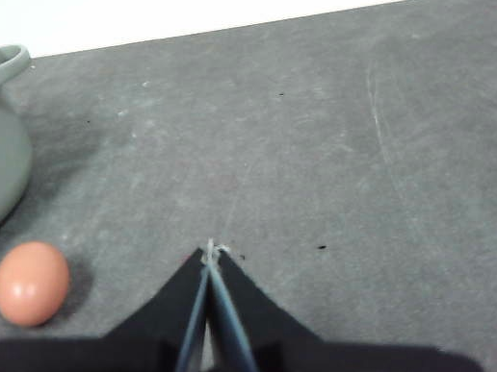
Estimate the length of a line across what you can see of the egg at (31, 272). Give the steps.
True span: about 5.3 cm
Opposite edges: (31, 241), (31, 326)
Span in pixels = 326 - 241 = 85 px
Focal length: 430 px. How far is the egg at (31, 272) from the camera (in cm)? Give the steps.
Distance from the camera = focal length * true span / span in pixels = 430 * 5.3 / 85 = 26.8 cm
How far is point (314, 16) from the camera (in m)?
0.705
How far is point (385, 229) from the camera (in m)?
0.291
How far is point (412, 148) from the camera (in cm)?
36.2
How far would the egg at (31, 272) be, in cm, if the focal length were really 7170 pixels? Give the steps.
Distance from the camera = focal length * true span / span in pixels = 7170 * 5.3 / 85 = 447.1 cm
